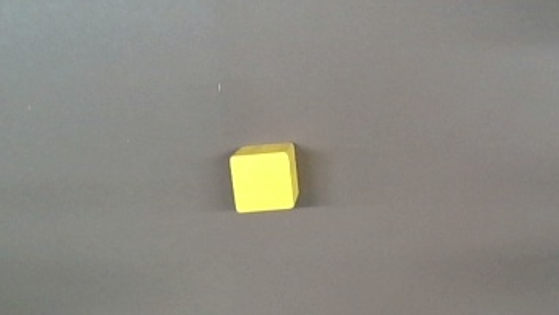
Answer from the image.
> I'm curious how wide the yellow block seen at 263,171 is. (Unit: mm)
53 mm
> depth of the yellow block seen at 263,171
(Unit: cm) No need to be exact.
51 cm
